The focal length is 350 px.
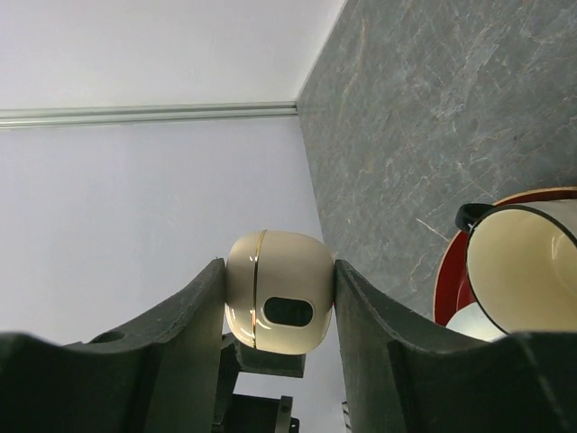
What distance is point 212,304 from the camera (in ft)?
0.354

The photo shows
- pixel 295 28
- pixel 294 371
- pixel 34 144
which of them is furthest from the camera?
pixel 34 144

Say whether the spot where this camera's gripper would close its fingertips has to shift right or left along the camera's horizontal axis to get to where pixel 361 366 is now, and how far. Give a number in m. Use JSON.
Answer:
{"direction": "right", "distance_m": 0.022}

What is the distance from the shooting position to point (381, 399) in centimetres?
7.4

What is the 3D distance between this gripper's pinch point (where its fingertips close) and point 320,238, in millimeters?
715

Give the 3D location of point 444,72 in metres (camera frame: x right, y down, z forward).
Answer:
(0.171, -0.157, 0.380)

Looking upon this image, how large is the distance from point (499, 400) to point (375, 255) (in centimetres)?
54.7

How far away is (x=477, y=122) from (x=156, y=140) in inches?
27.41

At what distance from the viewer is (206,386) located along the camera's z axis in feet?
0.328

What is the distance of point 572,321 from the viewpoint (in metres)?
0.231

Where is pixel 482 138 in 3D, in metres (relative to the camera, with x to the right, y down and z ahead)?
(0.192, -0.077, 0.342)

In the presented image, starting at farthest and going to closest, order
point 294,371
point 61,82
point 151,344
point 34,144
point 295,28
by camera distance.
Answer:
point 34,144 > point 61,82 > point 295,28 > point 294,371 > point 151,344

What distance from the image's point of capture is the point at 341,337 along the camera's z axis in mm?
123

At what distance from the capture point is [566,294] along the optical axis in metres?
0.252

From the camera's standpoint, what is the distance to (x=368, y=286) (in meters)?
0.108

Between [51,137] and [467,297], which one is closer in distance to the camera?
[467,297]

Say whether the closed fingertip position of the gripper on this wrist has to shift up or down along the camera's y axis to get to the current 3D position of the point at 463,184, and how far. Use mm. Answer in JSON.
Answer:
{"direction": "up", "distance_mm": 56}

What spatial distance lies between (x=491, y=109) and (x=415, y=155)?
4.79 inches

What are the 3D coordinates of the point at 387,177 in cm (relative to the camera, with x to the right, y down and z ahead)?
(14.5, -5.8, 51.0)

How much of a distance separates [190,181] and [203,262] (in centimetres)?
19.0

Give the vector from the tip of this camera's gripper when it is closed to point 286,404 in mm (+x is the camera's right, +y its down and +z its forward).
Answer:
(1, 117, 108)

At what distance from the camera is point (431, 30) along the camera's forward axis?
0.390m

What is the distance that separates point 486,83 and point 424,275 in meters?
0.238

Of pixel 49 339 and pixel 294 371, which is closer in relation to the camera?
pixel 294 371

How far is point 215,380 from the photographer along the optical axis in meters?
0.113

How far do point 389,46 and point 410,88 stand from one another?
0.076 m

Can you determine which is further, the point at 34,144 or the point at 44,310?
the point at 34,144
